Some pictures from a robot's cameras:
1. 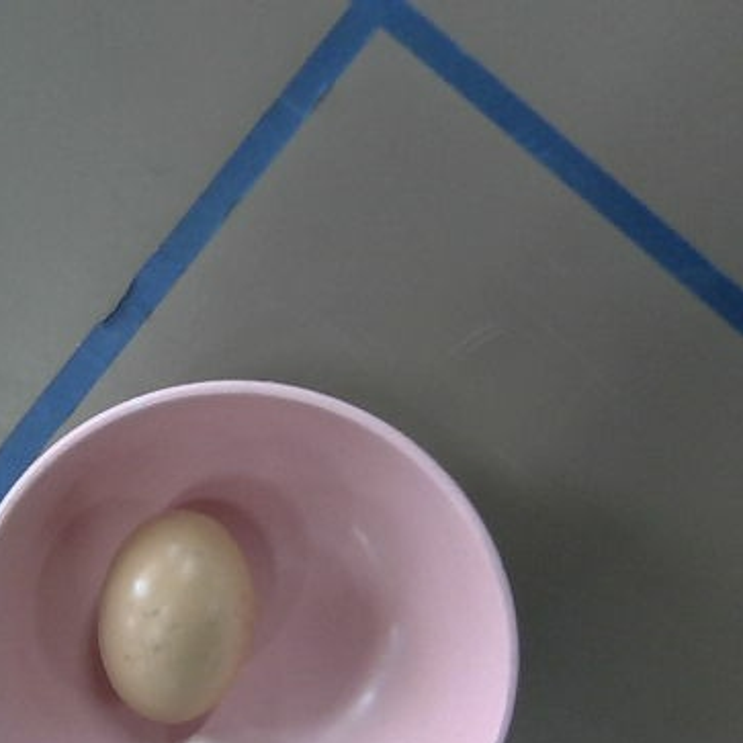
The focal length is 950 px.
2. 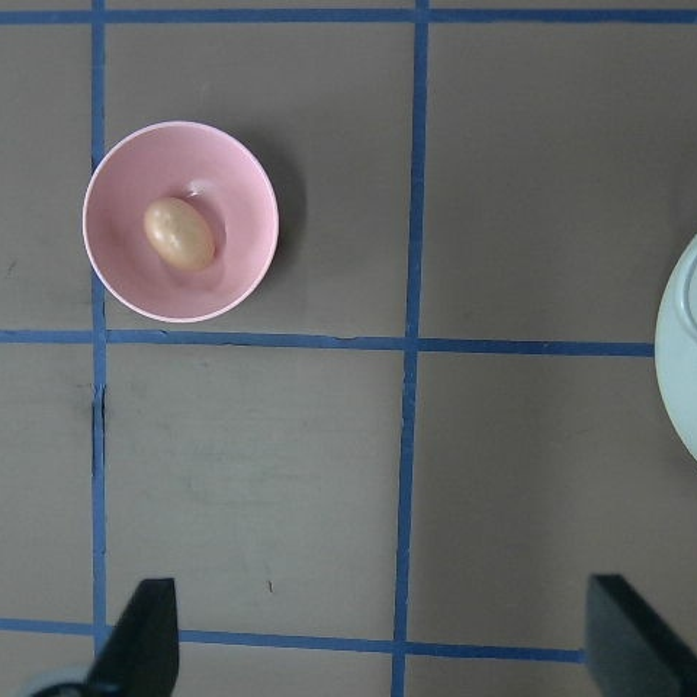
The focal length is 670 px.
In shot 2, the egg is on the left.
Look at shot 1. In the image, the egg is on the left.
